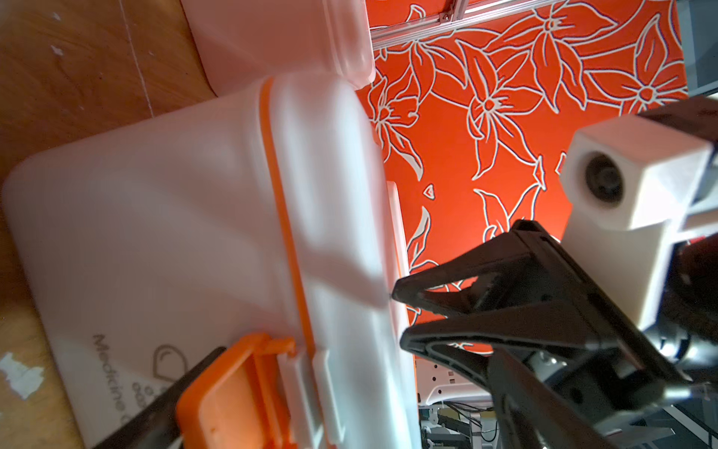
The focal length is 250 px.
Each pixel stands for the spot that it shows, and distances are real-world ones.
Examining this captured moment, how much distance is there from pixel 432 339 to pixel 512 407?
5.7 centimetres

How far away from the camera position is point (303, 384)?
8.5 cm

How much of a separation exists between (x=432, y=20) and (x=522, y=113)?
34.8 centimetres

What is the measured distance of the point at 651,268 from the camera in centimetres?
10.0

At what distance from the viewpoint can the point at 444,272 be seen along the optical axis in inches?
5.85

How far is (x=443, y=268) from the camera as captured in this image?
15.0 centimetres

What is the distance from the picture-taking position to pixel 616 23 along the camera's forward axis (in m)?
0.652

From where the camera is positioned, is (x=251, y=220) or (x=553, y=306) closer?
(x=251, y=220)

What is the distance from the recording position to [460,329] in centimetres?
12.8

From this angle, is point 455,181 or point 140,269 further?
point 455,181

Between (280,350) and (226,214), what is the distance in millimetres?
47

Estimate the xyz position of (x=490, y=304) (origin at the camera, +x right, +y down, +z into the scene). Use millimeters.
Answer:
(81, 52, 160)

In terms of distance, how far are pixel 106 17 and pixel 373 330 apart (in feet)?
0.775

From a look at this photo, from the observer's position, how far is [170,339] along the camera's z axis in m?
0.098

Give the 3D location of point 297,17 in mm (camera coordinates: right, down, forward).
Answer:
(-55, -155, 208)

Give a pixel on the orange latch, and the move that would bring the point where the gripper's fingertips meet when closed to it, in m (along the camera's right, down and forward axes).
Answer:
(232, 388), offset (-0.039, -0.002, -0.020)

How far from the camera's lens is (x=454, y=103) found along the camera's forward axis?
2.382ft
